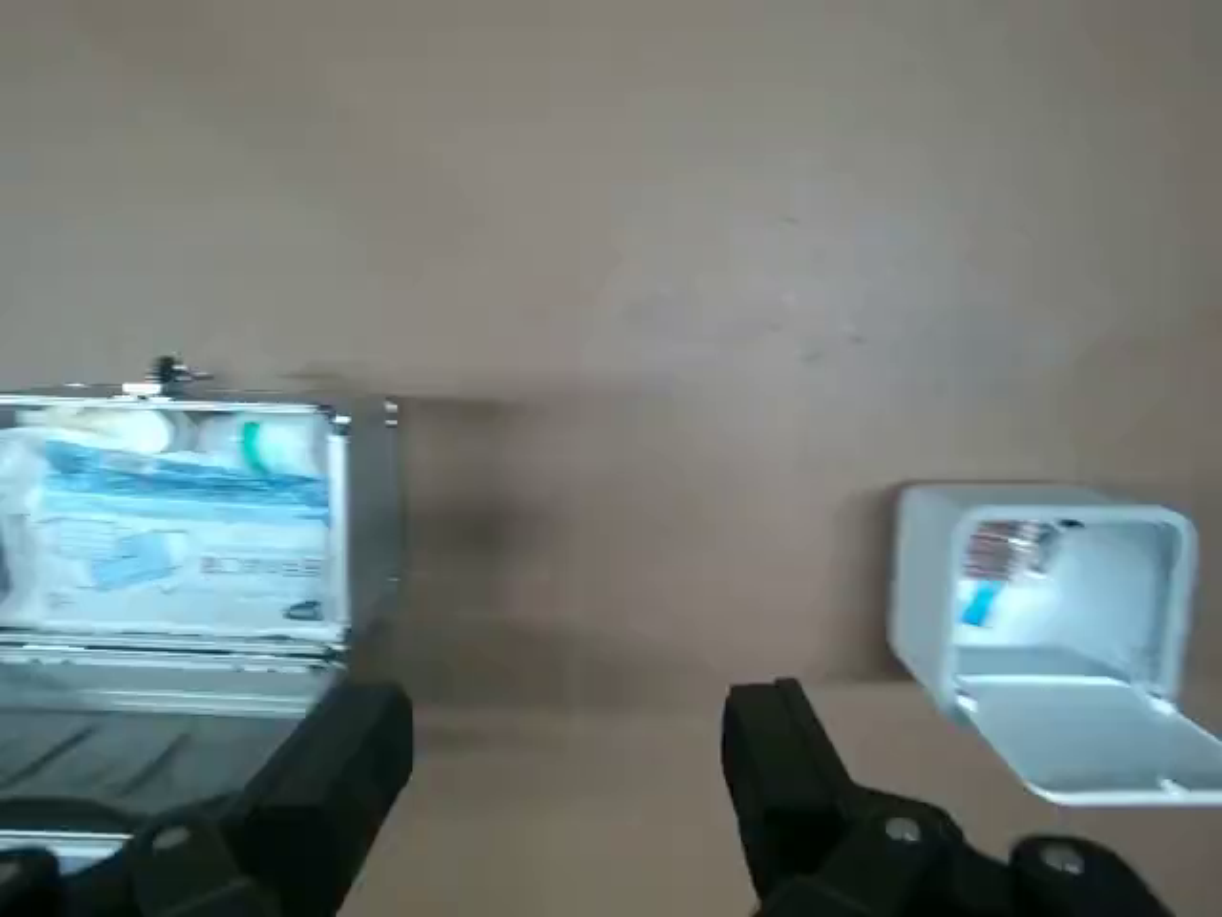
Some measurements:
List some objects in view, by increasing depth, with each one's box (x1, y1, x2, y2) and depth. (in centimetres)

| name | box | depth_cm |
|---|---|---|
| silver metal case | [0, 382, 403, 869] | 43.8 |
| white bottle | [199, 413, 327, 478] | 46.2 |
| white bottle | [19, 407, 195, 455] | 46.9 |
| white plastic box | [890, 485, 1222, 806] | 56.4 |

